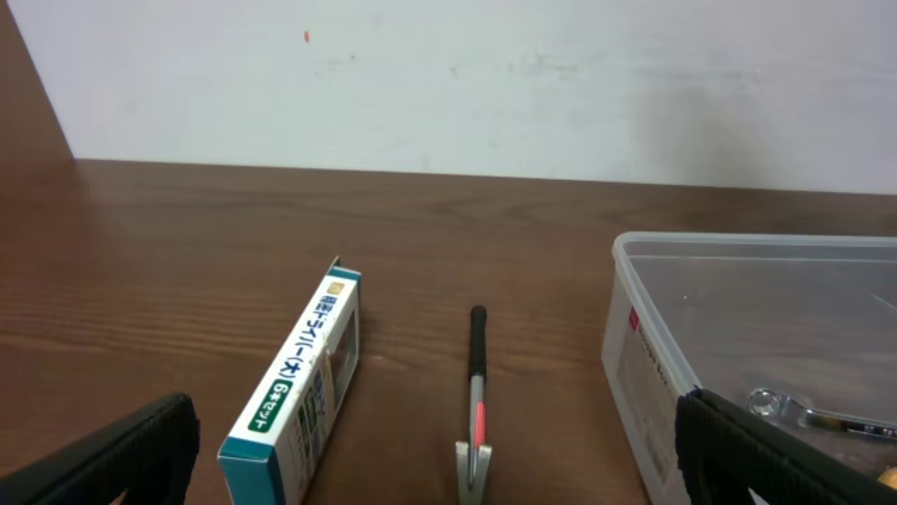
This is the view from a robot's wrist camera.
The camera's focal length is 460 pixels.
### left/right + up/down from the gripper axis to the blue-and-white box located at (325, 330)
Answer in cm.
Left 6.8 centimetres, then down 7.4 centimetres

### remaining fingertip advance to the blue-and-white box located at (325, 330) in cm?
13.3 centimetres

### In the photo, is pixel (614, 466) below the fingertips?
Yes

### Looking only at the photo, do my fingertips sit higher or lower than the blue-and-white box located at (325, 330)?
Lower

